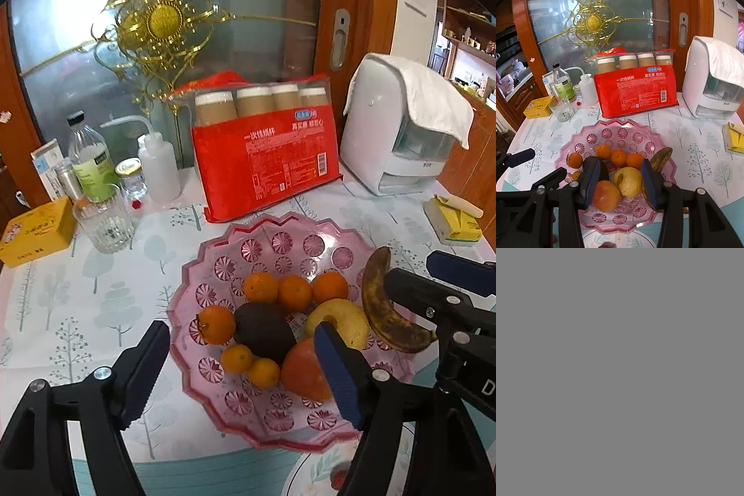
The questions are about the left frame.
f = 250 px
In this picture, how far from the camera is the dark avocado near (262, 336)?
23 centimeters
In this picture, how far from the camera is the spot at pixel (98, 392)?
6 centimeters
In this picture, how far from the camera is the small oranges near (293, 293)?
28 centimeters
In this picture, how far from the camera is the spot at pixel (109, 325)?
28 centimeters
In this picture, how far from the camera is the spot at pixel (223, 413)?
17 centimeters
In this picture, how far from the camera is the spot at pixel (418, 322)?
29 centimeters
